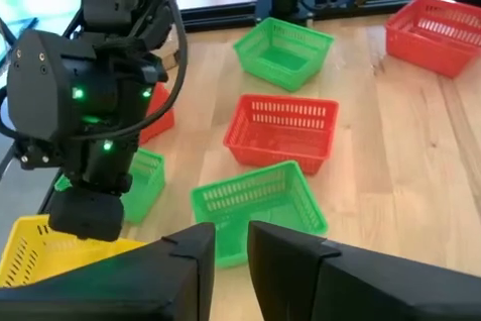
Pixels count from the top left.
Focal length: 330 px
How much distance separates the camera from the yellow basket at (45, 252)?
roughly 49 cm

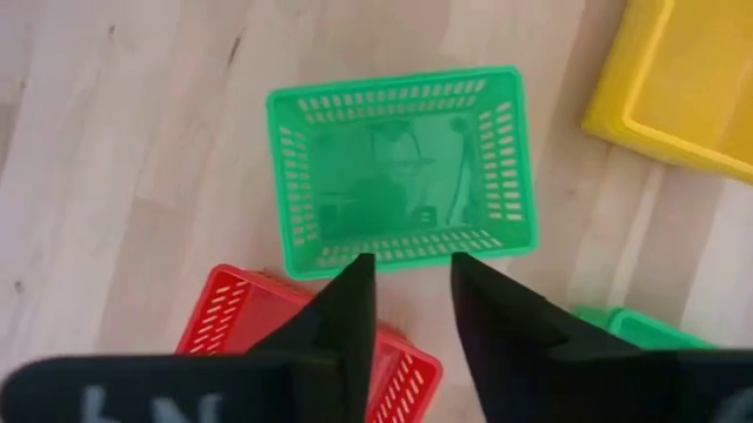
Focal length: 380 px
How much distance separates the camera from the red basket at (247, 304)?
roughly 27 cm

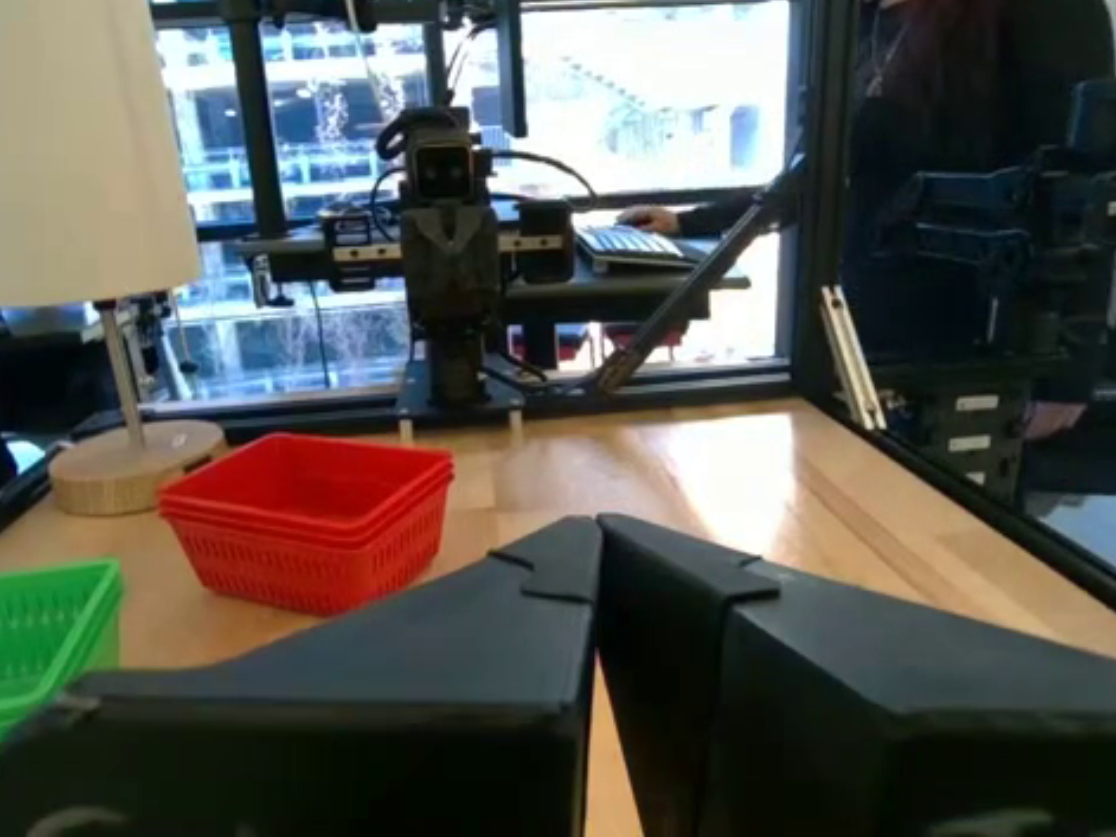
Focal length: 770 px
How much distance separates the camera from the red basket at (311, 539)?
roughly 44 cm

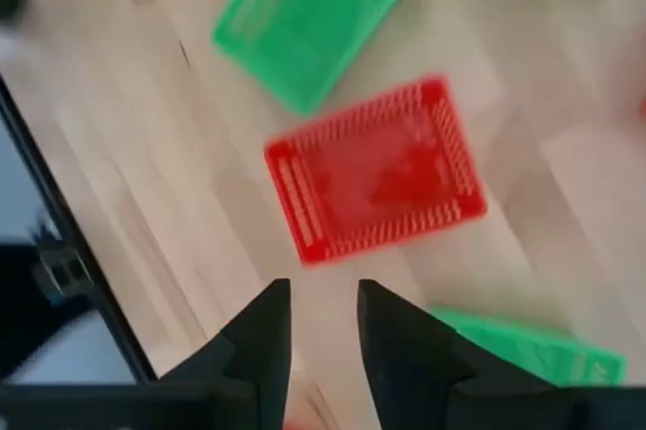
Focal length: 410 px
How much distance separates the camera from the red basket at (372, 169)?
roughly 36 cm

